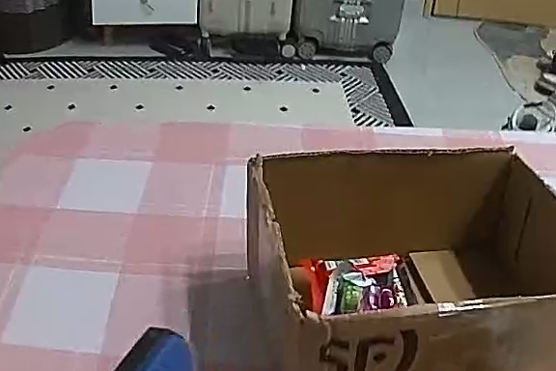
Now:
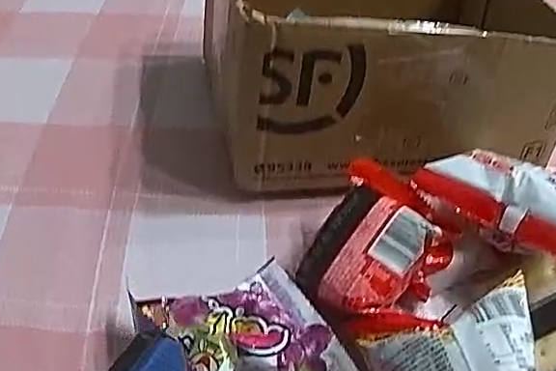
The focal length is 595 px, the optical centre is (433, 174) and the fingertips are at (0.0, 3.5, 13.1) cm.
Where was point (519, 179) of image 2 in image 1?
out of view
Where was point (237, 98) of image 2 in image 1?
[296, 370]
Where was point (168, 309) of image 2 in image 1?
out of view
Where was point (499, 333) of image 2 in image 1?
out of view
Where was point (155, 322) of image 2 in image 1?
out of view
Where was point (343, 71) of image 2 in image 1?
[396, 350]
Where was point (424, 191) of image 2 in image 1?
out of view
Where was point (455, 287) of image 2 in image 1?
out of view
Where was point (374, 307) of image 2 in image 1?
out of view
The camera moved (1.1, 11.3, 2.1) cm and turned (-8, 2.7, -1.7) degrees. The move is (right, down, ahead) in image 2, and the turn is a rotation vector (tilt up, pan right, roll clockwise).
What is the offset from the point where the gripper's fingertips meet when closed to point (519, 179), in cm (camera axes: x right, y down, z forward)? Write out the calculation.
In image 1: out of view, so can't triangulate
Depth ~ 34.8 cm
Right of the camera = (x - centre x) * depth / focal length = (519 - 433) * 34.8 / 595 = 5.0 cm
Down from the camera = (y - centre y) * depth / focal length = (179 - 174) * 34.8 / 595 = 0.3 cm
From the fingertips = (right, down, depth) - fingertips = (5.0, 0.3, 34.8) - (0.0, 3.5, 13.1) = (5.0, -3.2, 21.7) cm
Between the fingers? no
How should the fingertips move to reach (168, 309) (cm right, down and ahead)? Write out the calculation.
In image 1: out of view, so can't triangulate
Depth ~ 24.1 cm
Right of the camera ~ -11.8 cm
Down from the camera ~ 6.0 cm
From the fingertips = (right, down, depth) - fingertips = (-11.8, 6.0, 24.1) - (0.0, 3.5, 13.1) = (-11.8, 2.5, 11.0) cm
Between the fingers? no
